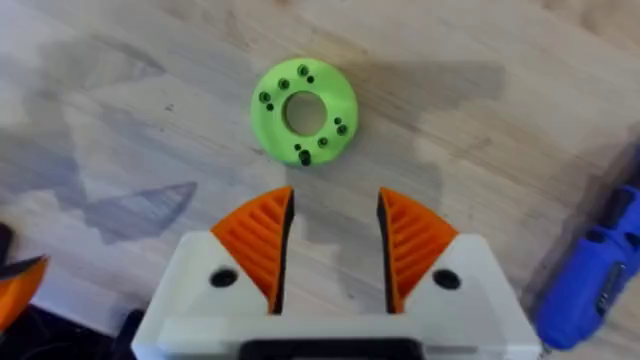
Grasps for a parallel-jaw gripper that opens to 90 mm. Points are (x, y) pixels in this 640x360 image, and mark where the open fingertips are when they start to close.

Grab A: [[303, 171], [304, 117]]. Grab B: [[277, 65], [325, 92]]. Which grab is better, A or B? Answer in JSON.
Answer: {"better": "A", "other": "finger_hits_object"}

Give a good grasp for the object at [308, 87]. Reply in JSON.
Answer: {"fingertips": [[260, 64], [303, 110]]}

